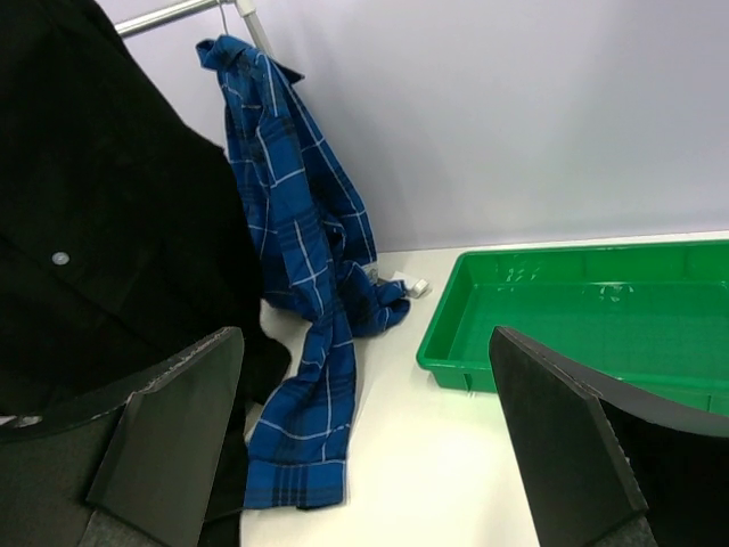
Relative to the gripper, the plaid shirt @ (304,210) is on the left.
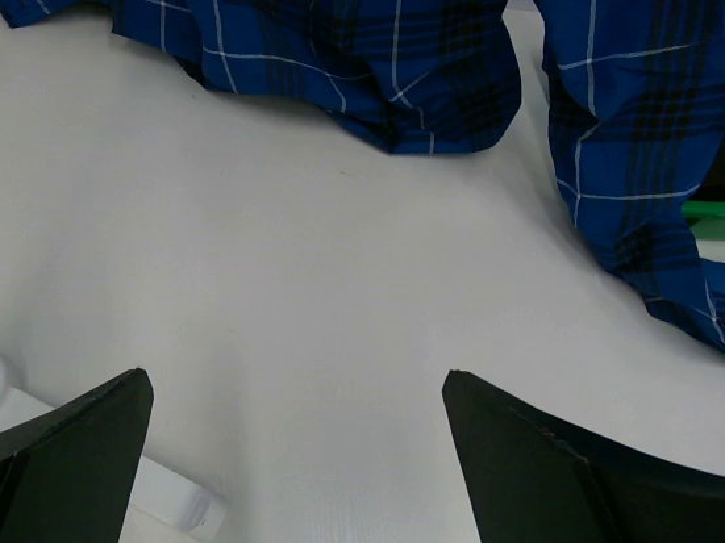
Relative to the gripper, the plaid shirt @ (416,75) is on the right.
